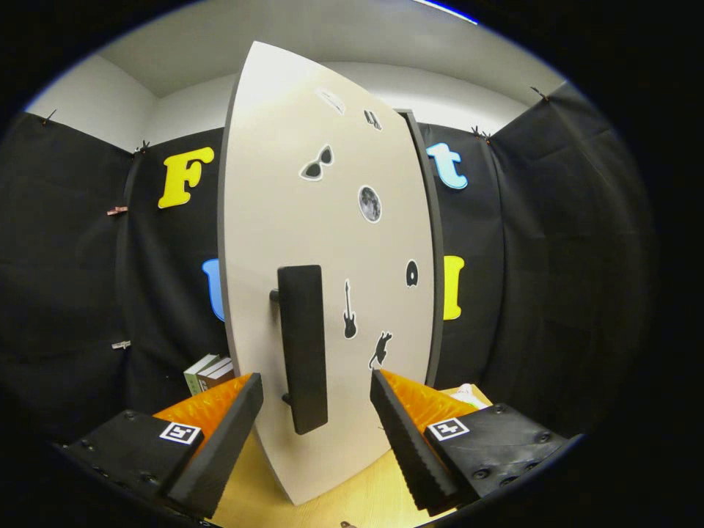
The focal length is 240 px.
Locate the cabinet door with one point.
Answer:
(324, 242)

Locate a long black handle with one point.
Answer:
(303, 348)

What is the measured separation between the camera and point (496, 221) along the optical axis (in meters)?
1.00

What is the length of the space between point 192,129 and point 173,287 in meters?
0.87

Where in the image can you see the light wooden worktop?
[368, 495]

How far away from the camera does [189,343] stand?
778mm

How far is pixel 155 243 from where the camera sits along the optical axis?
0.75 meters

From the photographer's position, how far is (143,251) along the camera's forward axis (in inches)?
28.75

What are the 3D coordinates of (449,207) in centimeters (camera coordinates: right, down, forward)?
(43.2, -28.4, 97.2)

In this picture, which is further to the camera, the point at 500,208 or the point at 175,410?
the point at 500,208

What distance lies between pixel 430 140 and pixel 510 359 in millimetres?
1261

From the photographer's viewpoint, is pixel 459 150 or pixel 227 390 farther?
pixel 459 150

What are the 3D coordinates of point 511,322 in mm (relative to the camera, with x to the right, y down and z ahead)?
(787, 303, 946)

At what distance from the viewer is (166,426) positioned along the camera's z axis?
0.05m

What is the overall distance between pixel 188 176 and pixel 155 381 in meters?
1.10

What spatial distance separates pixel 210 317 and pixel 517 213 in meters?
1.46

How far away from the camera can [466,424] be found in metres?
0.07

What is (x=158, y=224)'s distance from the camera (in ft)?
2.48

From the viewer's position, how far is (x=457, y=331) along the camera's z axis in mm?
992

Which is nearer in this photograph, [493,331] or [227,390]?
[227,390]
